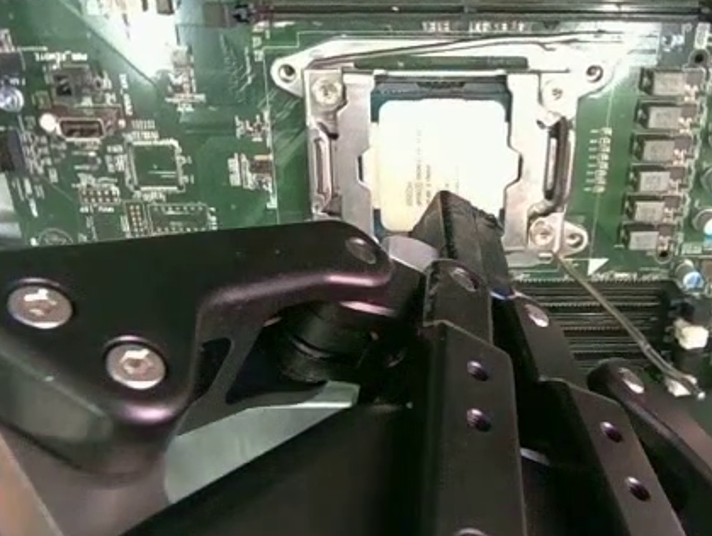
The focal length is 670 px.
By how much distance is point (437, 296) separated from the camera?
112mm

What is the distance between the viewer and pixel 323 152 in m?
0.215

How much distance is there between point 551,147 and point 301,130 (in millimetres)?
80

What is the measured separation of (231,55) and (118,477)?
0.537 feet

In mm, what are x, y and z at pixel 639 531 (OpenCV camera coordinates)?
(32, 30, 73)

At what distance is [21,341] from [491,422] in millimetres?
53

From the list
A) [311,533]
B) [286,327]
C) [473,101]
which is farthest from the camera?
[473,101]

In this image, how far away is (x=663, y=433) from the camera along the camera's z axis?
103mm

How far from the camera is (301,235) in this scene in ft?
0.353

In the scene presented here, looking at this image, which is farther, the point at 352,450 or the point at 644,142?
the point at 644,142

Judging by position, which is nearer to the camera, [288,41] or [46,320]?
[46,320]

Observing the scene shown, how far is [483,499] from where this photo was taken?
6.9cm

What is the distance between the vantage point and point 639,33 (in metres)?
0.196

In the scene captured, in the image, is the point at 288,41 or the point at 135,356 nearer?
the point at 135,356

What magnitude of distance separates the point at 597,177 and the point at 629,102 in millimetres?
26

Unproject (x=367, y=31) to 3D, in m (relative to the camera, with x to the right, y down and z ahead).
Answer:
(0.004, -0.071, 0.202)

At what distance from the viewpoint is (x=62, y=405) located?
0.220 ft

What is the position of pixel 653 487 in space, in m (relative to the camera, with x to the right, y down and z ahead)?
(0.038, 0.028, 0.083)

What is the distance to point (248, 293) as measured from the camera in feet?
0.302

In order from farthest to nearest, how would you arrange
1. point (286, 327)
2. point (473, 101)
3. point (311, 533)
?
point (473, 101)
point (286, 327)
point (311, 533)

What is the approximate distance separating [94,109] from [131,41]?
2.5cm

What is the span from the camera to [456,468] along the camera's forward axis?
0.234 feet

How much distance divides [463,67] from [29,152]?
14.4 centimetres
